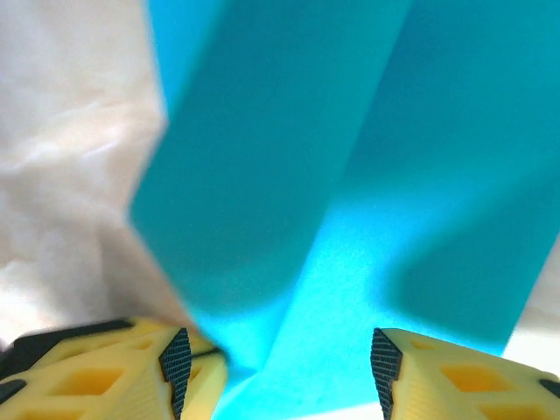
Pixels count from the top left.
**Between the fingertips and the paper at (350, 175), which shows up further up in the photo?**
the paper at (350, 175)

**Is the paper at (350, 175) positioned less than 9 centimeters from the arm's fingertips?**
yes

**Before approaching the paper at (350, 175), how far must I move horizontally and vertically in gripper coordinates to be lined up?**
right: 1.7 centimeters; up: 4.4 centimeters

